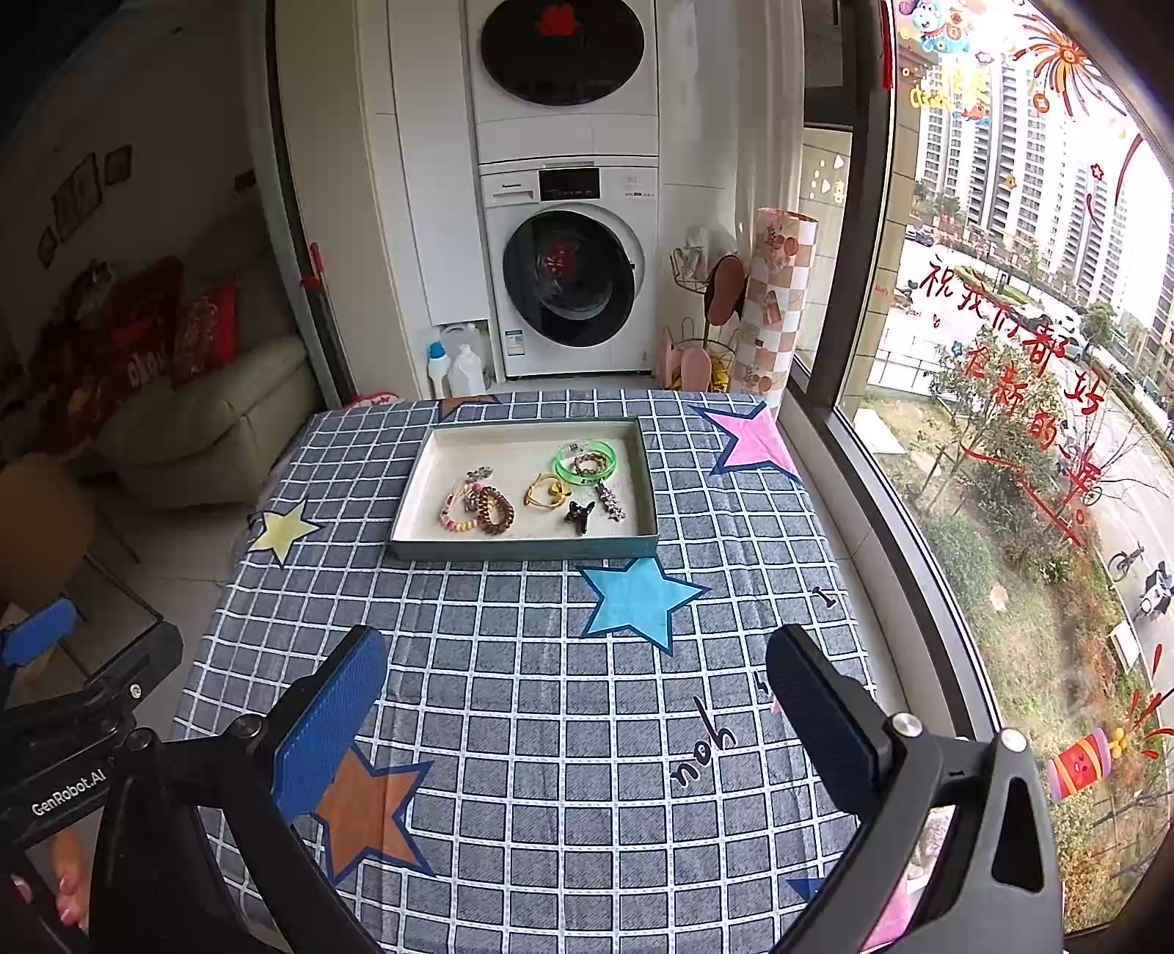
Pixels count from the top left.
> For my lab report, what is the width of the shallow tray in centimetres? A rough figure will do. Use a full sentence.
The real-world width of the shallow tray is close to 30 cm.
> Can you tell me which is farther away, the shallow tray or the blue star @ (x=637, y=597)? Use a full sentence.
Looking at the shallow tray and the blue star @ (x=637, y=597), the one further back is the shallow tray.
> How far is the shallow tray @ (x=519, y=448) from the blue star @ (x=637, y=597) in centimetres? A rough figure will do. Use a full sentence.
The direct distance between the shallow tray @ (x=519, y=448) and the blue star @ (x=637, y=597) works out to 28 cm.
